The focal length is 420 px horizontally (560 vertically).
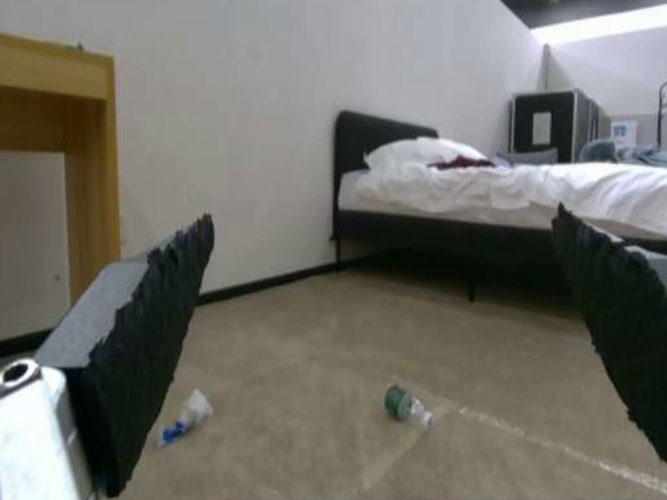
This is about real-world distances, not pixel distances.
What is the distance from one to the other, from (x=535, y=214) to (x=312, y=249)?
4.442 feet

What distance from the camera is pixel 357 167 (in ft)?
9.684

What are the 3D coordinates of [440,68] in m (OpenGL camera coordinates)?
(1.017, 1.296, -3.869)

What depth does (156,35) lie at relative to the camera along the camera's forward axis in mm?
1909

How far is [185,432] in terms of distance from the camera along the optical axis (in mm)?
1138

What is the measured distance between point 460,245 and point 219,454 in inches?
63.23

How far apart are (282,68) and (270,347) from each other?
1.357 meters

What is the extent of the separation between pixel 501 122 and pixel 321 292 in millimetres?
3739

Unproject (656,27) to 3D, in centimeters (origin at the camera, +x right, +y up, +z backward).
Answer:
(421.0, 218.3, -514.9)

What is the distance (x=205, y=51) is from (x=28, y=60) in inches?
37.65

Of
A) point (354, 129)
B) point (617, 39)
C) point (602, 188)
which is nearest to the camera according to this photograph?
point (602, 188)

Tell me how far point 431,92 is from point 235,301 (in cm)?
243.7

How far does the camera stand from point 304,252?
8.815 feet

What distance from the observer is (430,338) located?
1764mm

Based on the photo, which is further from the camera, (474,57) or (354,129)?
(474,57)

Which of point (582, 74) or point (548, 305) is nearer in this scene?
point (548, 305)

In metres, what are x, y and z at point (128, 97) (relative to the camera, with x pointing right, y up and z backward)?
(-0.889, 0.501, -1.838)

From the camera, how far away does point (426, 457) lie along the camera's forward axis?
1.037 metres

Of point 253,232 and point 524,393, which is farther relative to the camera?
point 253,232

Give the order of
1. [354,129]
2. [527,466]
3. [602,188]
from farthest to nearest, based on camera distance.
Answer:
[354,129]
[602,188]
[527,466]

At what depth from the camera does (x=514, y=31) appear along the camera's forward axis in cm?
524.9

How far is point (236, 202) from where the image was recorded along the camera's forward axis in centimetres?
228.9

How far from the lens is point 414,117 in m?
3.574
